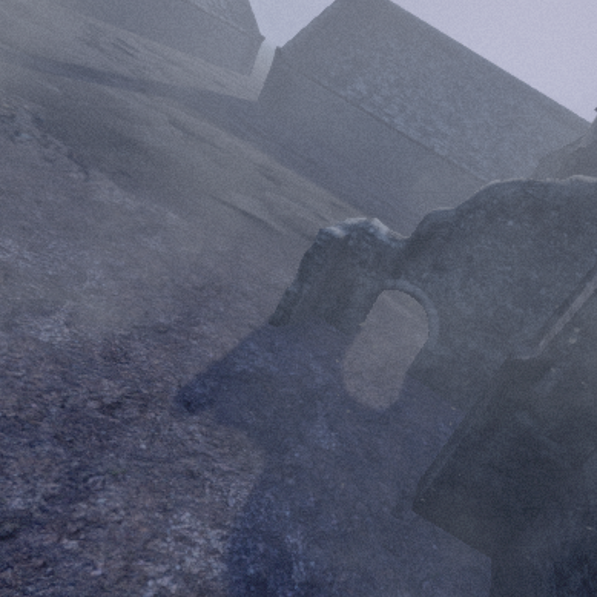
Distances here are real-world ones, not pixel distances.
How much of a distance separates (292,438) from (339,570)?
1781mm

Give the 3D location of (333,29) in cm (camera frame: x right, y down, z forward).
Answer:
(257, -1661, 3341)

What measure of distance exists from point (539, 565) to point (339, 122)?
100.0 feet

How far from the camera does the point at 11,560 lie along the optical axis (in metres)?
3.55

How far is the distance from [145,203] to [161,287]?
10.6ft

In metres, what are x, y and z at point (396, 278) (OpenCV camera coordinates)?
(1.75, -0.33, 8.52)

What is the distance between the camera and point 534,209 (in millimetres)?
7373

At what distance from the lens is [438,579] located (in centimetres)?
473

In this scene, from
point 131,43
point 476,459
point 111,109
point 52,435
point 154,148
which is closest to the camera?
point 52,435

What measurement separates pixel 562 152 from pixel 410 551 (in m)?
20.7

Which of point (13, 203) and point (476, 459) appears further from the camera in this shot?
point (13, 203)

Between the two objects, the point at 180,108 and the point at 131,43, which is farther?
the point at 131,43

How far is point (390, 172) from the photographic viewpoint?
31.2 m

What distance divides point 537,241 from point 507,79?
1211 inches

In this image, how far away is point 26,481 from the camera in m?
4.15

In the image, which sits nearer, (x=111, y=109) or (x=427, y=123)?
(x=111, y=109)

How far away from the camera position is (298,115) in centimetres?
3257

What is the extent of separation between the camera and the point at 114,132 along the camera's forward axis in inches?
536

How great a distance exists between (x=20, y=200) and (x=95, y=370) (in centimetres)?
400

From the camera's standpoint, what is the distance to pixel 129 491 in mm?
4391

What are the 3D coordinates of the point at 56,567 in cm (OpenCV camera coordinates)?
(-171, 194, 361)

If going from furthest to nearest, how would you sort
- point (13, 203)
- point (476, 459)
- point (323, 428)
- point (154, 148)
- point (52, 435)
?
point (154, 148) → point (13, 203) → point (323, 428) → point (476, 459) → point (52, 435)

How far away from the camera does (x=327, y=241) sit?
809 centimetres
